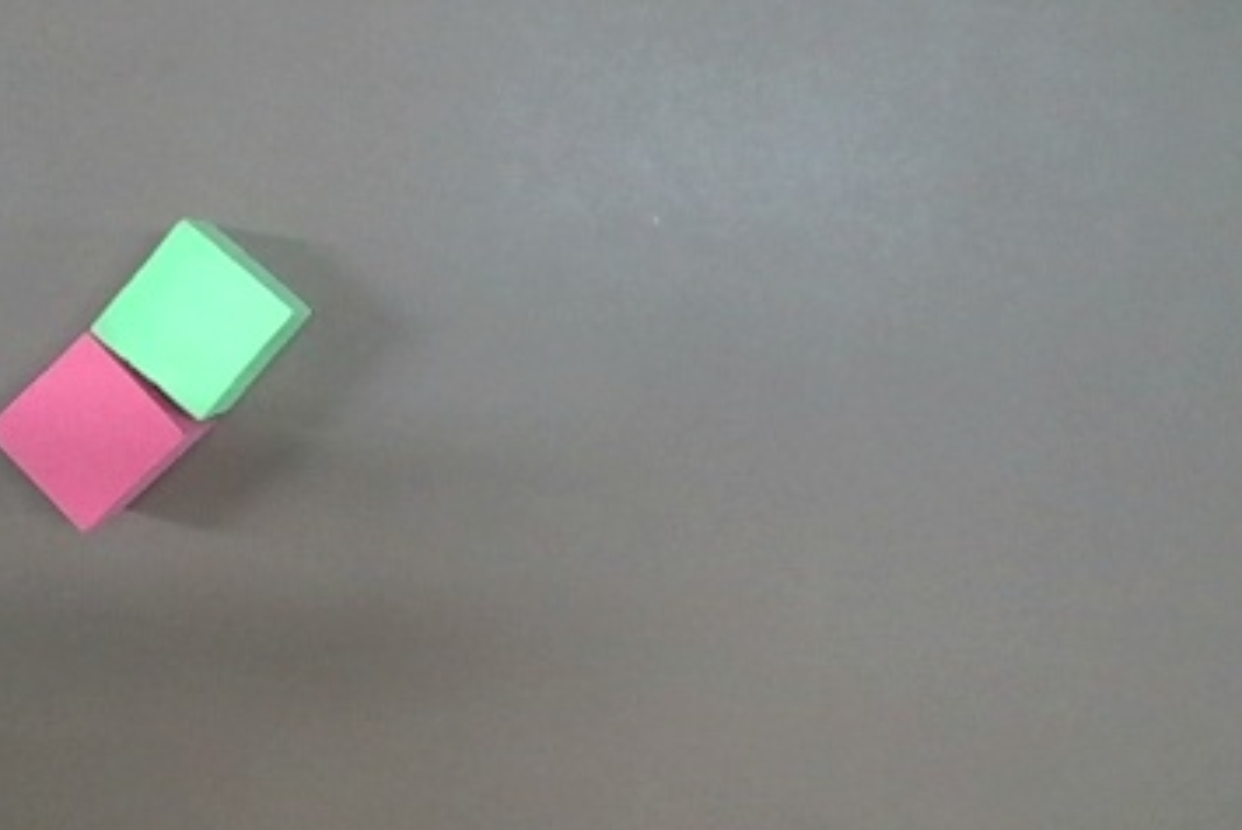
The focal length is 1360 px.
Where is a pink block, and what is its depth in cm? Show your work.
Pixel: (89, 429)
Opposite edges: (41, 375), (149, 484)
Span in pixels = sqrt((149 - 41)^2 + (484 - 375)^2) = 153 px
Physical span: about 6.2 cm
Depth = focal length * physical span / span in pixels = 1360 * 6.2 / 153 = 55.1 cm
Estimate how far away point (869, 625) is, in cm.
61.9
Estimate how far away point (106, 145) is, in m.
0.600
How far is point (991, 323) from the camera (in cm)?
60.5
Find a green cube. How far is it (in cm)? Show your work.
Pixel: (204, 316)
Opposite edges: (147, 381), (252, 259)
Span in pixels = sqrt((252 - 147)^2 + (381 - 259)^2) = 161 px
Physical span: about 6.6 cm
Depth = focal length * physical span / span in pixels = 1360 * 6.6 / 161 = 55.8 cm
